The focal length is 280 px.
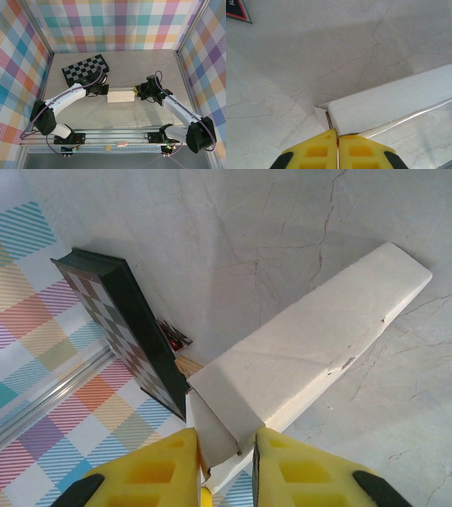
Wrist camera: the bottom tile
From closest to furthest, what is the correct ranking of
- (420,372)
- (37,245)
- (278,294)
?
1. (420,372)
2. (278,294)
3. (37,245)

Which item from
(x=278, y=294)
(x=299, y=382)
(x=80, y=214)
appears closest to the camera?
(x=299, y=382)

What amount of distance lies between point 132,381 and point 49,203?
0.571m

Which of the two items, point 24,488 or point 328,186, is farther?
point 24,488

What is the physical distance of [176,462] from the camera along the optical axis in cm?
6.9

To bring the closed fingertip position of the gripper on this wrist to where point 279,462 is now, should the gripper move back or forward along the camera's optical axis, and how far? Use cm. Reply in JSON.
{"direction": "back", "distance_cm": 2.5}

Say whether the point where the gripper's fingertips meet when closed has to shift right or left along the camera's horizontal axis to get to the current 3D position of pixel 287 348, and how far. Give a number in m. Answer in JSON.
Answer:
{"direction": "right", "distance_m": 0.024}

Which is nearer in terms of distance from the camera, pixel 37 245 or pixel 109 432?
pixel 37 245

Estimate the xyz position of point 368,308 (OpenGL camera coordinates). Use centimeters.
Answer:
(6.4, 1.4, -12.0)

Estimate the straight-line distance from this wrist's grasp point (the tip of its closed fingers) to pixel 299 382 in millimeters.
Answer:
34

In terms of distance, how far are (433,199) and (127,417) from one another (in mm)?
842

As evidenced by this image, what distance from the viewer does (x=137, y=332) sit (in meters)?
0.420

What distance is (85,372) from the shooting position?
2.809 ft

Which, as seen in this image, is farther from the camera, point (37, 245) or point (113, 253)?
point (37, 245)

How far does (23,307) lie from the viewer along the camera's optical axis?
1.876 ft

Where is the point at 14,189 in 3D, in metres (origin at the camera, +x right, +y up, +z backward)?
(-0.327, 0.237, -0.434)

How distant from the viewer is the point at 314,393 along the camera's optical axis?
112mm

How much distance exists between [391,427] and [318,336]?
17.6 centimetres

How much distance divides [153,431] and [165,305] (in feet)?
1.780

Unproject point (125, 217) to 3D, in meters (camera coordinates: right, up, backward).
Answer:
(-0.106, 0.133, -0.300)

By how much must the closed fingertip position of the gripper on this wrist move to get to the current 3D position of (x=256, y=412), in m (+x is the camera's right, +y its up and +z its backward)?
(0.010, 0.010, -0.001)

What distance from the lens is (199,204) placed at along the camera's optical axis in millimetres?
215

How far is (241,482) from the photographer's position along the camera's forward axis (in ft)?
2.474

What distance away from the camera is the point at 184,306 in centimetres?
34.0

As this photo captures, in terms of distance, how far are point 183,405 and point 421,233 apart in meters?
0.490

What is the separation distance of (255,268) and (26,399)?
2.649 feet

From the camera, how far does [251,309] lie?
25.6cm
